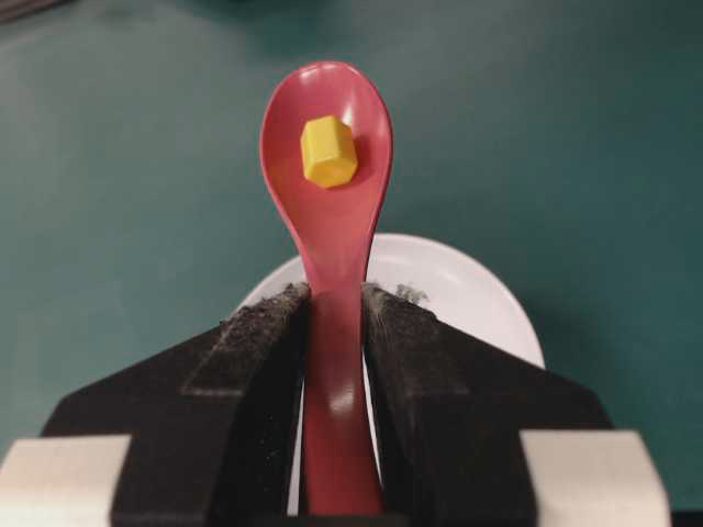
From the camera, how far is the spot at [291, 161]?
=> Around 18.3 cm
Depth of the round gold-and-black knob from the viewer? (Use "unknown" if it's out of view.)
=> unknown
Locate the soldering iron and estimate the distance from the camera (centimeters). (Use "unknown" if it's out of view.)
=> unknown
